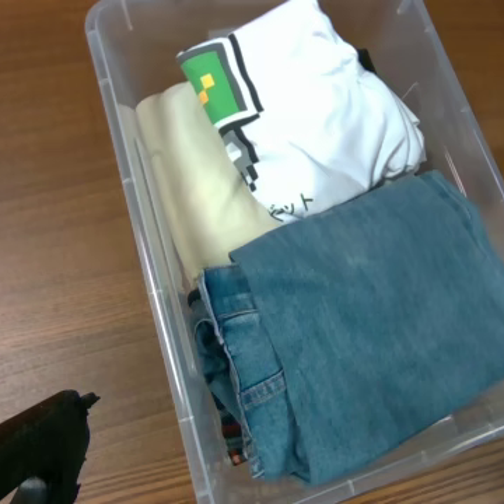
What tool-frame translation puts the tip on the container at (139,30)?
left 14.2 cm, then up 7.3 cm, then forward 34.2 cm
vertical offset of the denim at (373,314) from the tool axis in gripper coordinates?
down 10.9 cm
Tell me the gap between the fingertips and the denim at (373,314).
approx. 23.2 cm
